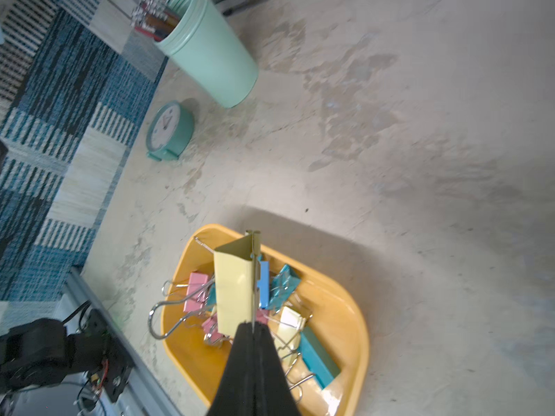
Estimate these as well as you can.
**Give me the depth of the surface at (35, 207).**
I'd estimate 53.2 centimeters.

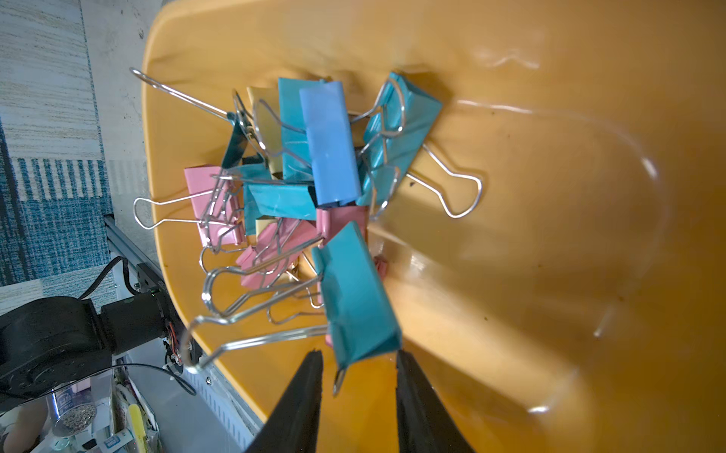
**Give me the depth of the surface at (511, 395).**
I'd estimate 11.2 centimeters.

